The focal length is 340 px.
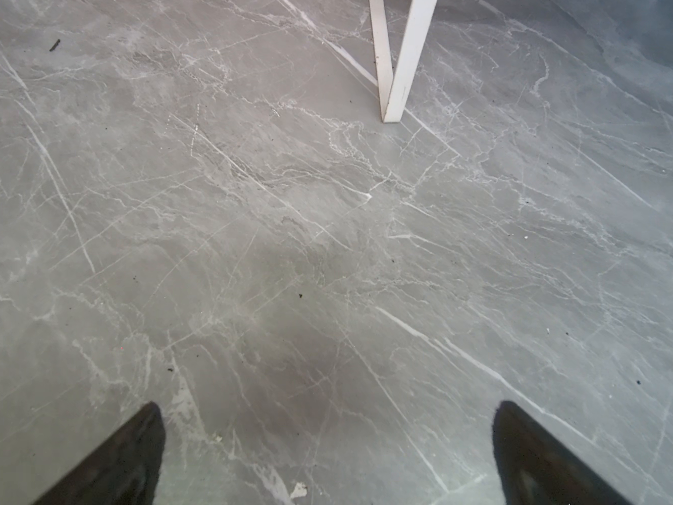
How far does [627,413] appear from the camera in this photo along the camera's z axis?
0.610 feet

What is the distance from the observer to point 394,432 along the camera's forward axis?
7.04 inches

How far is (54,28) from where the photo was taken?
25.1cm

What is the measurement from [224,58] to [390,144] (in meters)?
0.141

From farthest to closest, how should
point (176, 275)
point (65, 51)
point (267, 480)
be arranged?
point (65, 51), point (176, 275), point (267, 480)

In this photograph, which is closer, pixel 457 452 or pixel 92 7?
pixel 457 452

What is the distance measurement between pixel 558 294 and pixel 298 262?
154 mm

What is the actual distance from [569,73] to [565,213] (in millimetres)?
116

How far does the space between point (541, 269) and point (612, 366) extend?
0.188ft

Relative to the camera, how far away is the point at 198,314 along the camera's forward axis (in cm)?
19.2

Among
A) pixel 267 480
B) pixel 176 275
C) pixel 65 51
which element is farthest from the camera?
pixel 65 51

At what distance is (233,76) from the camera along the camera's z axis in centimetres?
24.4

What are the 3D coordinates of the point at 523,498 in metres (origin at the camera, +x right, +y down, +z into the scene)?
(0.046, 0.056, 0.088)

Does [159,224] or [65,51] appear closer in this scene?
[159,224]

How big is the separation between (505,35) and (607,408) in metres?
0.254

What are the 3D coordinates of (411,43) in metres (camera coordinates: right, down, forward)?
(0.040, -0.104, 0.175)

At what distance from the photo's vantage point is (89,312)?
0.622 ft

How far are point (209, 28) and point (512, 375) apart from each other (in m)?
0.308

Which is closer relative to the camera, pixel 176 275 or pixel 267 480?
pixel 267 480

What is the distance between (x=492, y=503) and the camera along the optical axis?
0.564 ft

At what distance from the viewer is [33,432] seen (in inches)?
6.77

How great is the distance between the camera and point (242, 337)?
189 mm

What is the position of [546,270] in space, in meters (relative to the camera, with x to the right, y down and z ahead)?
(0.126, 0.009, 0.208)
